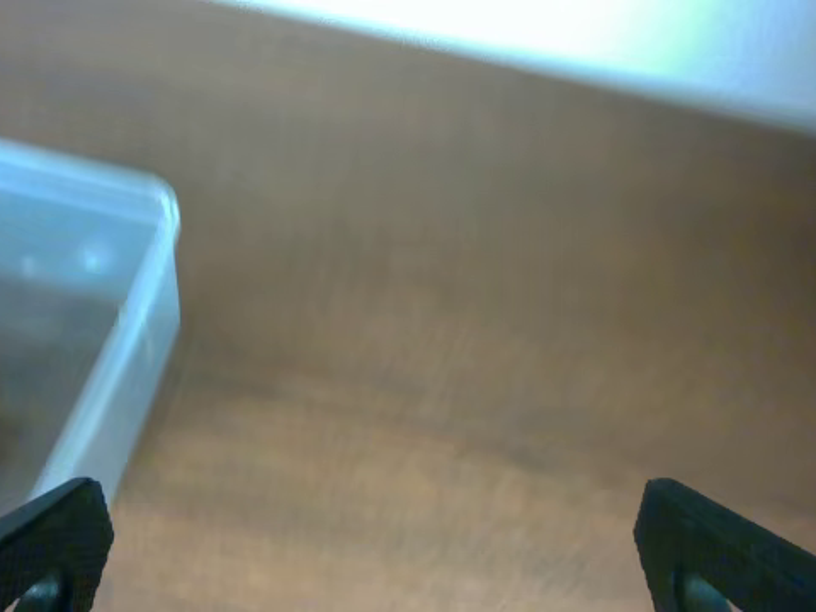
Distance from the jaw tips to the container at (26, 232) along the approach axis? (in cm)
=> 22.0 cm.
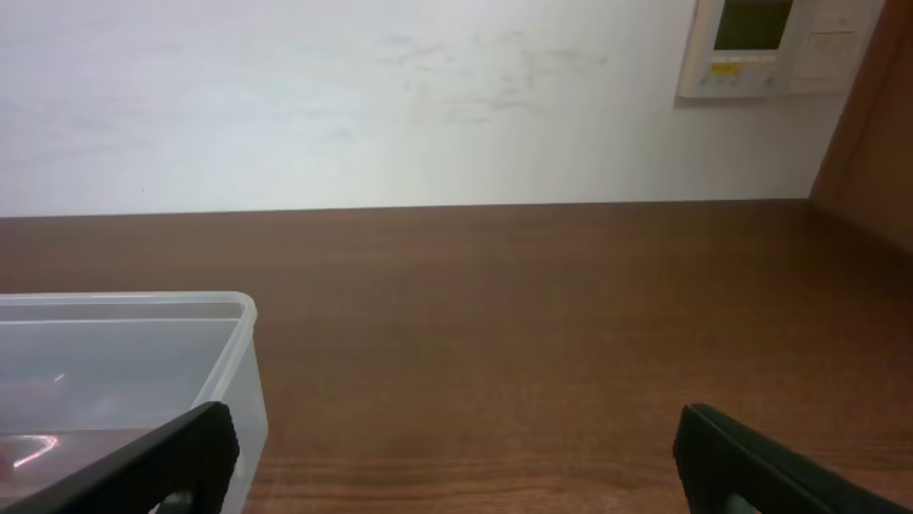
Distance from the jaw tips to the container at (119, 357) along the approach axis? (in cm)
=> 15.2 cm.
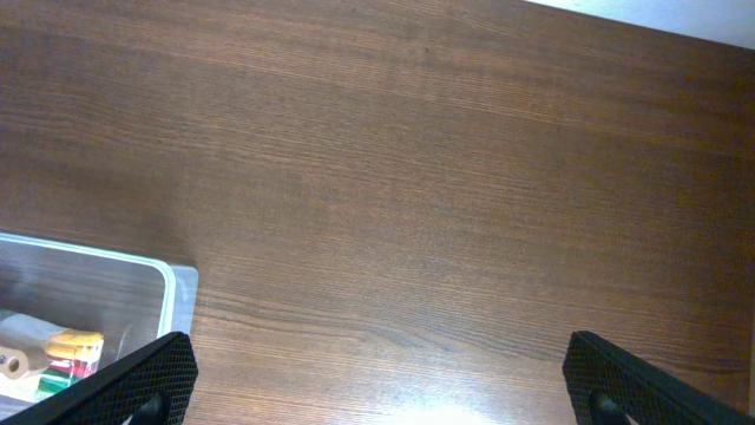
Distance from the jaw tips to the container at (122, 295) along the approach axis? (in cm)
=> 24.1 cm.
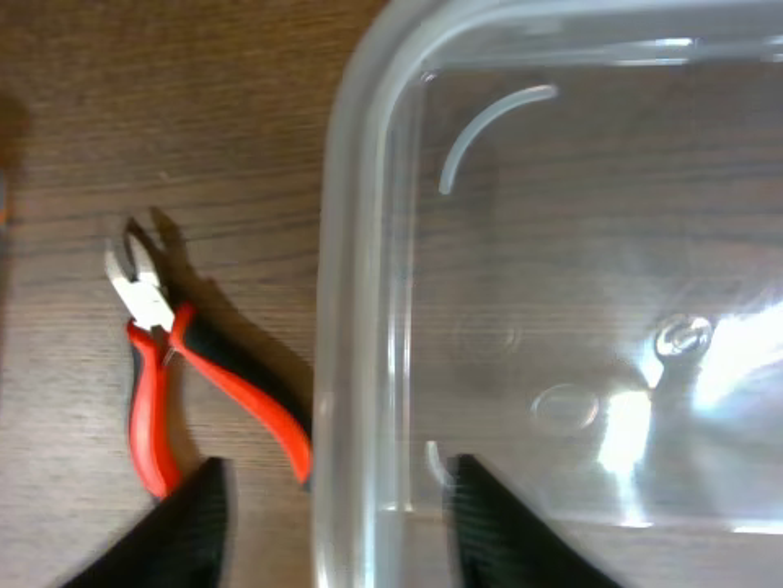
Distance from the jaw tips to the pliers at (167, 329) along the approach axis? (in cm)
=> 7.6 cm.
